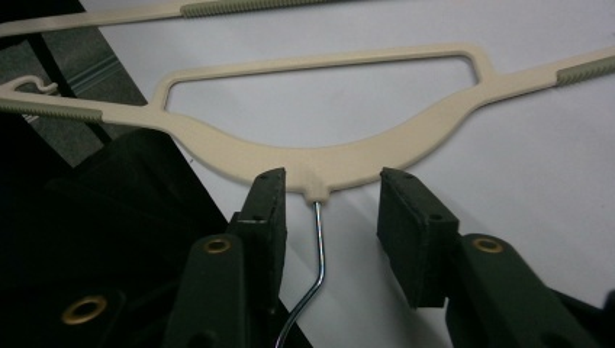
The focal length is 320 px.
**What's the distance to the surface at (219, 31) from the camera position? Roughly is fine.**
around 172 millimeters

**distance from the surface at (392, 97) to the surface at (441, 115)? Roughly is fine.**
around 22 millimeters

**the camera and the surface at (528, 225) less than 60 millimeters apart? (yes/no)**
no

